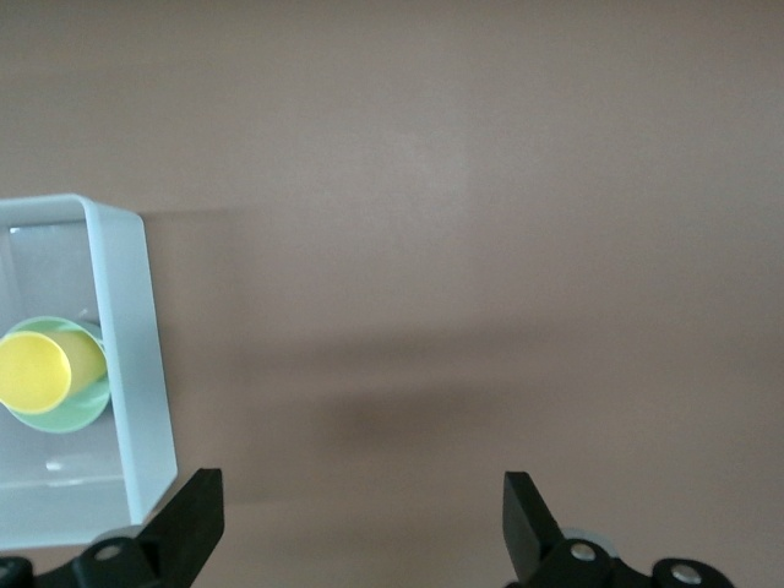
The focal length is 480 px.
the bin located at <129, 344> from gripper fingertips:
38.6 cm.
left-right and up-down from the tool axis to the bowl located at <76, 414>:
31.6 cm left, 8.3 cm down.
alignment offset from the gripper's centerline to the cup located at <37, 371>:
33.1 cm left, 3.2 cm down.
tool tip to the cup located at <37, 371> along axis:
28.1 cm.
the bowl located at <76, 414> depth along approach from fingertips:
30.9 cm.
